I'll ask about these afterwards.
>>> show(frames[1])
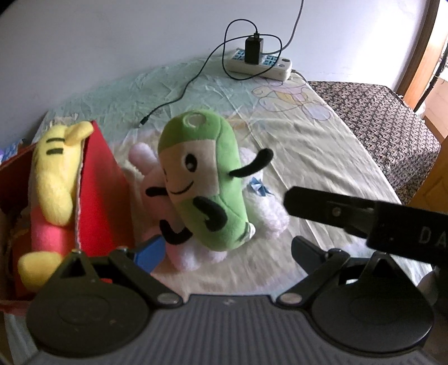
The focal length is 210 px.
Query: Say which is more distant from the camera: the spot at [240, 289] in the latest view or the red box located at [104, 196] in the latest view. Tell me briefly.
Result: The spot at [240, 289] in the latest view is further away.
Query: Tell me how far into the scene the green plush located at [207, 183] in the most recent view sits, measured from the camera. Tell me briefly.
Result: 16.0 cm, roughly.
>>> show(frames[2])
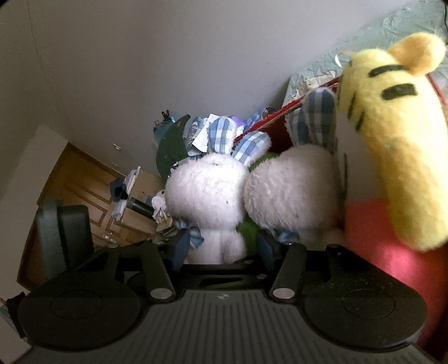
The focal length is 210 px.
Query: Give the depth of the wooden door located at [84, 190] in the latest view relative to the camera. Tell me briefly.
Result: Looks like 218.0 cm.
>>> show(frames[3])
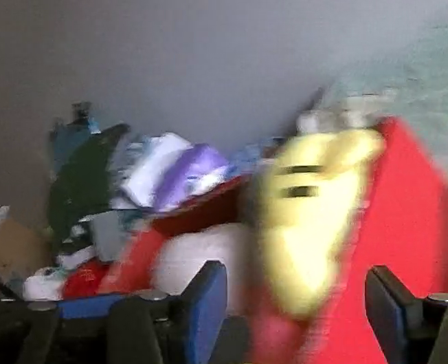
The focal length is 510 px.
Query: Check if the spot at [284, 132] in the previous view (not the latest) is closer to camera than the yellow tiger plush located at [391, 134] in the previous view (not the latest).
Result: No.
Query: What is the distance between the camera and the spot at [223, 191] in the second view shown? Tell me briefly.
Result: The depth is 14.9 cm.
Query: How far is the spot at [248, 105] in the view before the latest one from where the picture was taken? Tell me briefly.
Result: 74.0 cm or so.
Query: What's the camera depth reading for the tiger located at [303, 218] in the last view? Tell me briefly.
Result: Approximately 23.7 cm.
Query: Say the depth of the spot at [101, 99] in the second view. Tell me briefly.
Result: 101.2 cm from the camera.
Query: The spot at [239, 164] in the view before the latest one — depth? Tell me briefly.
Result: Close to 17.4 cm.
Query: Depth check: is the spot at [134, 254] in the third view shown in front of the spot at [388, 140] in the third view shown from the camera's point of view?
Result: No.
